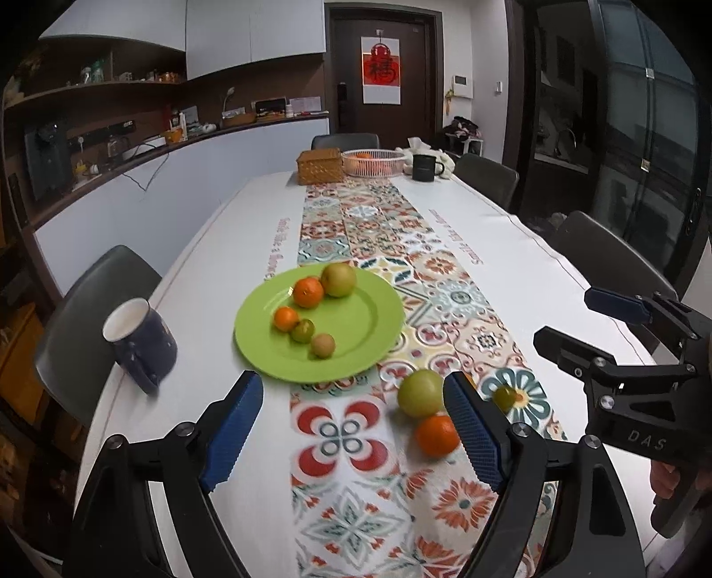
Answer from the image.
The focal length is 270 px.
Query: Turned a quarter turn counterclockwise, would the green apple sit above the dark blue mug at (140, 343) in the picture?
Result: Yes.
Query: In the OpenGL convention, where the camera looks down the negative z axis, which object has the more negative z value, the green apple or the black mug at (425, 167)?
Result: The black mug.
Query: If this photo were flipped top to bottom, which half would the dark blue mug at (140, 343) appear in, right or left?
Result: Left.
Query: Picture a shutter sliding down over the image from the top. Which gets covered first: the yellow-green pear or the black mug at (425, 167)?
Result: The black mug.
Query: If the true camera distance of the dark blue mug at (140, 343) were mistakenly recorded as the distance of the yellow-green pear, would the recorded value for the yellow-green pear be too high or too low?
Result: Too low.
